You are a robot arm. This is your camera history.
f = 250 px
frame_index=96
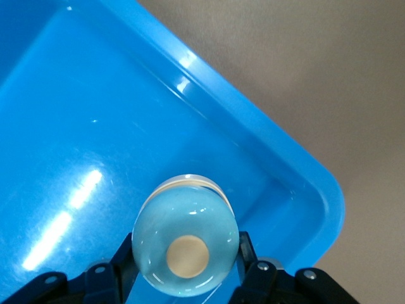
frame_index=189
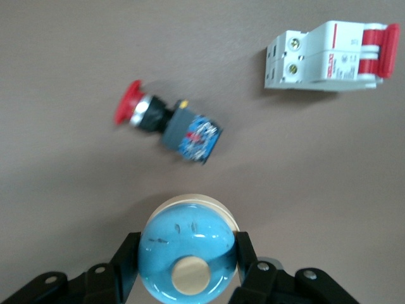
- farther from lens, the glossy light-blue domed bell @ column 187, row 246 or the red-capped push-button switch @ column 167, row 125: red-capped push-button switch
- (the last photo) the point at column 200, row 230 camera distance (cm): 13
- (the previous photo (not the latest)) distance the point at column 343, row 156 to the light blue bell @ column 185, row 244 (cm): 14
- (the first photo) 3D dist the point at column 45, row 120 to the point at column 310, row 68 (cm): 19
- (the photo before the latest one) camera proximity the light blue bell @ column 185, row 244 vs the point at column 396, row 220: light blue bell @ column 185, row 244
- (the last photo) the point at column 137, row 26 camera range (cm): 20
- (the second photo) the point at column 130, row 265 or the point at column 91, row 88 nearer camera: point at column 130, row 265
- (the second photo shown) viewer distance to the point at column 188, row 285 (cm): 12
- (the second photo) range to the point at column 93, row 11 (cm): 19
